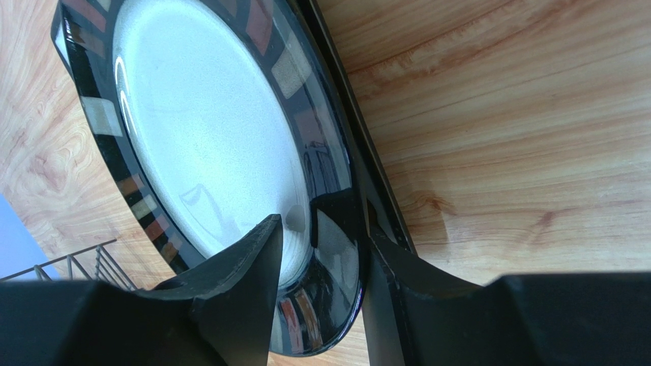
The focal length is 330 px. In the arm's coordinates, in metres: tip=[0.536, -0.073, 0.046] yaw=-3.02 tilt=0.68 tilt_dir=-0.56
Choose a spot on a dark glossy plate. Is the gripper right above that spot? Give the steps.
Dark glossy plate: pixel (222, 111)
Going straight down, the gripper lands at: (319, 219)
Error right in the image ≈ -0.063 m
Error up in the image ≈ 0.040 m
Image right, in the arm's axes = (cos(yaw), sin(yaw)) = (cos(-3.02), sin(-3.02)) = (-0.993, -0.121)
Image up, in the arm's axes = (-sin(yaw), cos(yaw)) = (0.121, -0.993)
Move = error right * image right + error up * image up = -0.063 * (-0.993, -0.121) + 0.040 * (0.121, -0.993) = (0.067, -0.032) m
Target = tip + move = (0.536, -0.073) + (0.067, -0.032) = (0.603, -0.105) m
Length of the move = sqrt(0.067^2 + (-0.032)^2) = 0.074 m
Lined up (within 0.02 m)? 0.074 >= 0.02, so no
